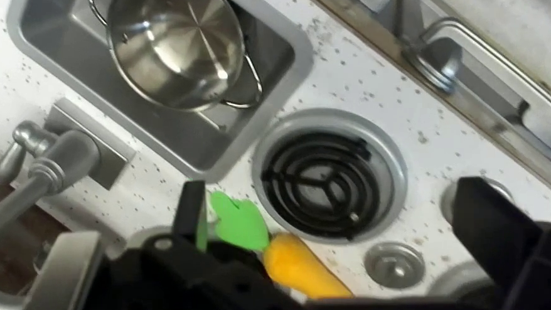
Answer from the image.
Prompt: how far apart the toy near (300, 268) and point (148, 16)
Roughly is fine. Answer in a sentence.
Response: As the crow flies, the toy near (300, 268) to point (148, 16) is 11 inches.

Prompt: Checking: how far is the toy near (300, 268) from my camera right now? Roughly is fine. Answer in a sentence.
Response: By my estimate, the toy near (300, 268) is 17 inches from the camera.

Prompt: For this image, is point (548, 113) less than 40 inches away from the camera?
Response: yes

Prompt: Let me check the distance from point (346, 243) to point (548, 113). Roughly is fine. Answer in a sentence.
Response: The actual distance between point (346, 243) and point (548, 113) is close to 9 inches.

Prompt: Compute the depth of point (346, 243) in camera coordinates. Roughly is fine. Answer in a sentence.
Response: Relative to the camera, point (346, 243) sits at a depth of 17 inches.

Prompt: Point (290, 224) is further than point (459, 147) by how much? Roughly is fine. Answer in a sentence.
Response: The camera's distance to point (290, 224) is greater than its distance to point (459, 147) by 3 inches.

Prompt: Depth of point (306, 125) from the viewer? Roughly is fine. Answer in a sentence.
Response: Relative to the camera, point (306, 125) sits at a depth of 15 inches.

